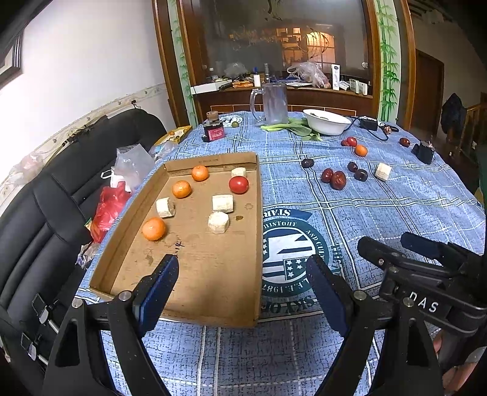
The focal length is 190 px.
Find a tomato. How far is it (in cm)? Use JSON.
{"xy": [239, 183], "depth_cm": 30.4}
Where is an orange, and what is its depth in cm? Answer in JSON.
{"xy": [154, 227], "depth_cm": 23.8}
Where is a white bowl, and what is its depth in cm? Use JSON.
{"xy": [327, 122], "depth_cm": 44.0}
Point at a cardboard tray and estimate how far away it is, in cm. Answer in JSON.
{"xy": [217, 289], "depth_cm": 19.2}
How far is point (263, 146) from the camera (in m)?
0.42
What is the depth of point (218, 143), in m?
0.47
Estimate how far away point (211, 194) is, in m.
0.32
